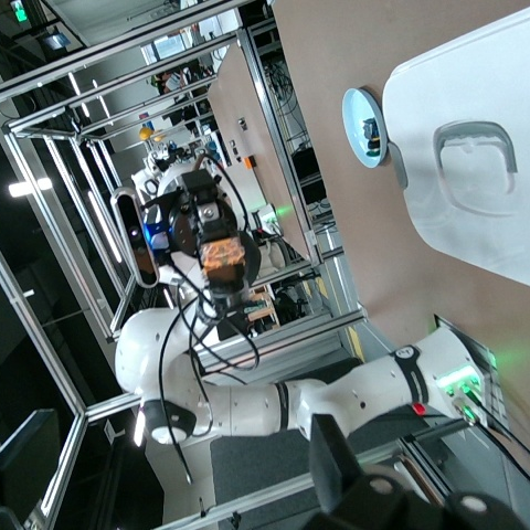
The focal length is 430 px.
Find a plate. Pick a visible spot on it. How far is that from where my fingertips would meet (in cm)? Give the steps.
Where the fingertips would meet: at (187, 422), depth ≈ 16.4 cm
Plate: at (363, 122), depth ≈ 95.6 cm
Ahead = object depth - fingertip depth = 95.6 - 16.4 = 79.2 cm
Right of the fingertips ≈ 34.4 cm
Down from the fingertips ≈ -38.5 cm
Straight-line distance = sqrt(ahead^2 + right^2 + down^2) = sqrt(79.2^2 + 34.4^2 + (-38.5)^2) = 94.5 cm
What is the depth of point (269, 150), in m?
2.386
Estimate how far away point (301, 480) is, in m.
1.578
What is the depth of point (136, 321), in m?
0.796
